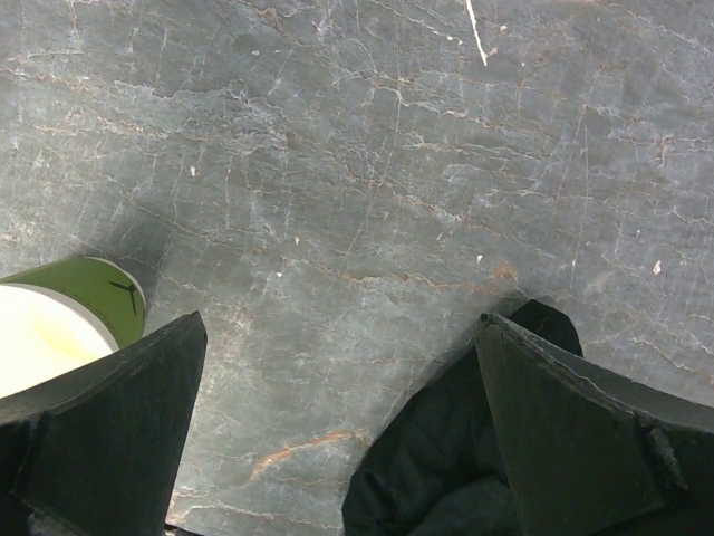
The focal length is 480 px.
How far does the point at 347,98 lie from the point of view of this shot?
28.4 centimeters.
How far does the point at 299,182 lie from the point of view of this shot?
29.0 centimeters.
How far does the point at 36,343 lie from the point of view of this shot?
26.6 centimeters.
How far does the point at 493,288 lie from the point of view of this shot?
33.7 centimeters.
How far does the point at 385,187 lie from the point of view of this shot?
30.2 centimeters.
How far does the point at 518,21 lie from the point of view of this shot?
29.4 centimeters.
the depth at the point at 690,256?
36.6 centimeters.
